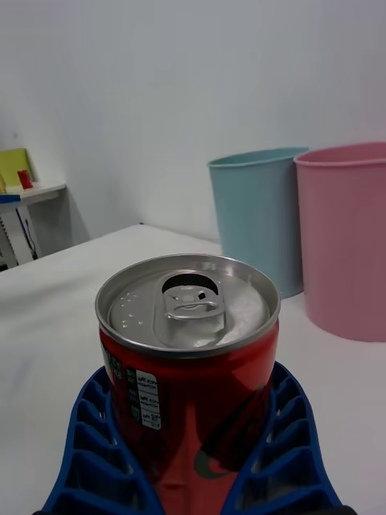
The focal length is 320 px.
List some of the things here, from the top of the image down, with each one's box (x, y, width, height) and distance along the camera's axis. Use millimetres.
1. pink trash bin: [295, 142, 91, 199]; 332 mm
2. light blue trash bin: [208, 148, 99, 150]; 448 mm

